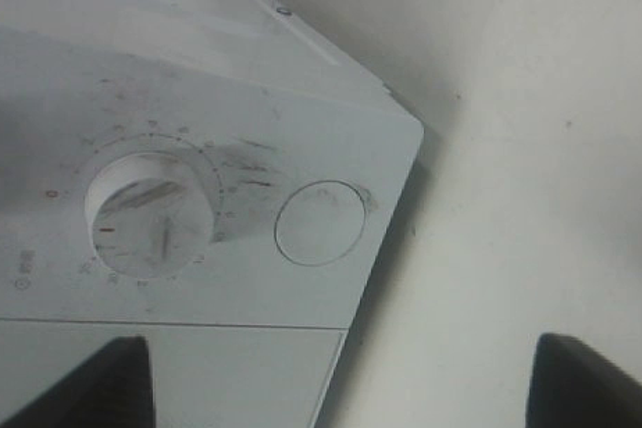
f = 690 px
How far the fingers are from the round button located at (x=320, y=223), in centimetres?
Estimated at 13.5 cm.
